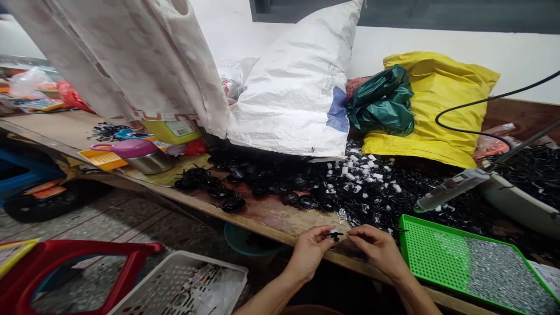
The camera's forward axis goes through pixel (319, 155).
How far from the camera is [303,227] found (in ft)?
1.11

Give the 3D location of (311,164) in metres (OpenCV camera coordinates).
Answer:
(-0.025, 0.037, 0.442)

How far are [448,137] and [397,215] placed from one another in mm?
415

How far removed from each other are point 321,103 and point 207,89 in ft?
0.99

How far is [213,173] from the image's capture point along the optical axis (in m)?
0.44

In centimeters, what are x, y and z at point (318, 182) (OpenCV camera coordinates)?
(-0.1, 11.1, 43.7)

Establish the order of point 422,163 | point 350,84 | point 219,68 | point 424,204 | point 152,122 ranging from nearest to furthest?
1. point 424,204
2. point 152,122
3. point 422,163
4. point 350,84
5. point 219,68

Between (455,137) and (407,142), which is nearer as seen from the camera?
(407,142)

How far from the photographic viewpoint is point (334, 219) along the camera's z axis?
1.189 feet

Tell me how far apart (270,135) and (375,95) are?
392 mm

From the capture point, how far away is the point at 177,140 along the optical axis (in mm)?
395

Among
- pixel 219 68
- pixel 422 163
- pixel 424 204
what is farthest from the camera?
pixel 219 68

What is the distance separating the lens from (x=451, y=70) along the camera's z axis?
445 millimetres

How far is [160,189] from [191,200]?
0.329 ft

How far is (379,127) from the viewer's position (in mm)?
535

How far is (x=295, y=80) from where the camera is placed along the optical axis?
44.1 cm

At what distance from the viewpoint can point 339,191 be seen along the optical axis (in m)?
0.44

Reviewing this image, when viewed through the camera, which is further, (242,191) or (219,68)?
(219,68)

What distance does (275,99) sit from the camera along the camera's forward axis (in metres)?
0.43

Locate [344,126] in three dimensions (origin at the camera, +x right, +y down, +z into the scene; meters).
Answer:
(0.090, -0.137, 0.481)

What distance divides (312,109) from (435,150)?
1.372ft

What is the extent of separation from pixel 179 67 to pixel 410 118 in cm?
59.7

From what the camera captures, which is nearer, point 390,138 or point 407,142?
point 407,142
